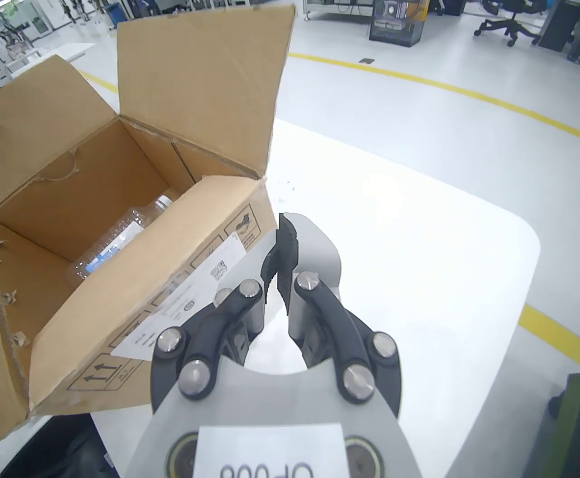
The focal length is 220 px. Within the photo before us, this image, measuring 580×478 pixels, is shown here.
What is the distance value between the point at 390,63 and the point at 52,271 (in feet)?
8.440

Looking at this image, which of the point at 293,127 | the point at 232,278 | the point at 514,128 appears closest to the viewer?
the point at 232,278

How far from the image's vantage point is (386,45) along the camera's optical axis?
206.2cm

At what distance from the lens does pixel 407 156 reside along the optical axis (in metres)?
1.250

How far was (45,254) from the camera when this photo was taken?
0.310m

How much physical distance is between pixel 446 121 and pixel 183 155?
1.746 m

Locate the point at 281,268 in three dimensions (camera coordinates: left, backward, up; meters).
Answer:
(0.001, -0.110, -0.019)

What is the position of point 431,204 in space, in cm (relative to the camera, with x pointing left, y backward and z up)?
(-23.4, -33.5, 4.2)

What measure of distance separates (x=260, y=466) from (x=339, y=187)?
0.378 metres

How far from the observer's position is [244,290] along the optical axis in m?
0.083

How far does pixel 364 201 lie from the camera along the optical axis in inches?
14.16

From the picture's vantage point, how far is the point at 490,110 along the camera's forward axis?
1.382 m

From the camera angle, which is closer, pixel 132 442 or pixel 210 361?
pixel 210 361

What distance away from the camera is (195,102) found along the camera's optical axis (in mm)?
220

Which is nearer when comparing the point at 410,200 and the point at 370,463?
the point at 370,463

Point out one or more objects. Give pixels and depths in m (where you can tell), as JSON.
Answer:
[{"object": "cardboard box", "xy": [200, 82], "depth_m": 0.207}, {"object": "white table", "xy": [408, 225], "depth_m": 0.324}, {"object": "clear plastic bottle", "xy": [113, 245]}]

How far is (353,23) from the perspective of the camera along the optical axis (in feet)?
8.238

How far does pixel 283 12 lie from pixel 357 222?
269 millimetres
